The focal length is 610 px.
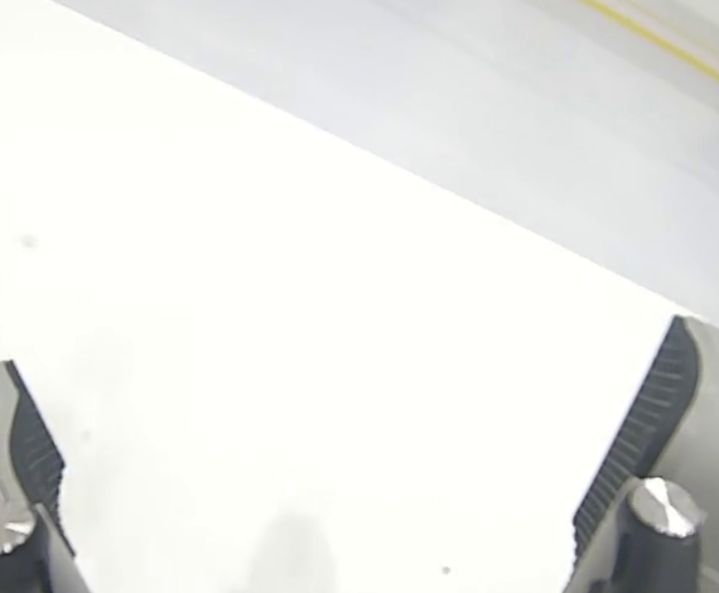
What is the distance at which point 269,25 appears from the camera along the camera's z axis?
170.3 cm

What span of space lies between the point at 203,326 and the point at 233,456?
0.229 feet

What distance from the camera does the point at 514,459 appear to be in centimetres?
33.3

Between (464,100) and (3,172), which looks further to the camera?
(464,100)

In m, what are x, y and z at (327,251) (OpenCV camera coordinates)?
(-0.013, -0.028, 0.368)

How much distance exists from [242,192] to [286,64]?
139.2cm

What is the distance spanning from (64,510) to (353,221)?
24.2 centimetres

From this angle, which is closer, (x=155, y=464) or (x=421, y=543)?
(x=155, y=464)

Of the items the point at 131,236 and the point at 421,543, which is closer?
the point at 421,543

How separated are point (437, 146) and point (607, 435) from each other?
4.633 feet

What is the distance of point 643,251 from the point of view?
1804 mm

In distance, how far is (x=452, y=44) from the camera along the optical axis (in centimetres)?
203.6

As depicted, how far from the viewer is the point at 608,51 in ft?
8.26

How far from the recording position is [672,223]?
1.95 m

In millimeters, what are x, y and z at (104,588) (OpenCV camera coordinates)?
(-95, 111, 218)

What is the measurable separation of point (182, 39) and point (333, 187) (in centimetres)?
133.5

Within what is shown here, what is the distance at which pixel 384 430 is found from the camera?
311 mm

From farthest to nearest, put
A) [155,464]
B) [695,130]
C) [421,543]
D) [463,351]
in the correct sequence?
[695,130] > [463,351] > [421,543] > [155,464]

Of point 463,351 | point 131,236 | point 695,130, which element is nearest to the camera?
point 131,236

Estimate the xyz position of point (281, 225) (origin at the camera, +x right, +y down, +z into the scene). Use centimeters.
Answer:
(-4.0, -4.4, 36.5)

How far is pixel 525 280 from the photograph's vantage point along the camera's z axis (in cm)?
42.6

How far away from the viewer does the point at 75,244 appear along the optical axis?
30.0 cm

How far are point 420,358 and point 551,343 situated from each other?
0.10 meters
